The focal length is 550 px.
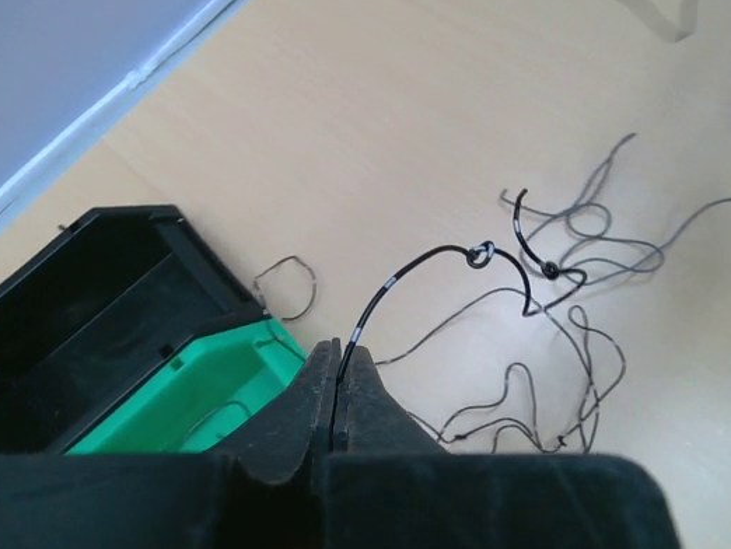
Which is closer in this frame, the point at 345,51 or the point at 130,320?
the point at 130,320

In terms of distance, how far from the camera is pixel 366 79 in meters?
0.46

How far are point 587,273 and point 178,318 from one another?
0.29 meters

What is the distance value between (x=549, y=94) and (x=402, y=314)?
0.21m

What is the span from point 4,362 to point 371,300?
257 mm

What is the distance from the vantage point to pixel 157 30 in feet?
1.63

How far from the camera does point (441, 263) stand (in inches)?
15.29

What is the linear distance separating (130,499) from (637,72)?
48.2cm

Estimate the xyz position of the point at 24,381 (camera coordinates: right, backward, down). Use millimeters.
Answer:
(-248, -392, 78)

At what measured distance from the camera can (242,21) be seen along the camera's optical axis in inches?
19.65

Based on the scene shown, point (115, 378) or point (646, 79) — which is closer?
point (115, 378)

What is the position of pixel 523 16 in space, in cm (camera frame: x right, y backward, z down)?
(13.0, -45.8, -21.4)

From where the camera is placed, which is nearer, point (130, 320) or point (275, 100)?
point (130, 320)

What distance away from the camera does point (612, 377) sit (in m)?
0.34

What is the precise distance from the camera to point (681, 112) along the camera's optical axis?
0.41 meters

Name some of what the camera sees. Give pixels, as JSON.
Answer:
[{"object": "cable", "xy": [479, 255]}]

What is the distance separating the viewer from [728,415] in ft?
1.08

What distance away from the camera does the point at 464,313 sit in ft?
1.23
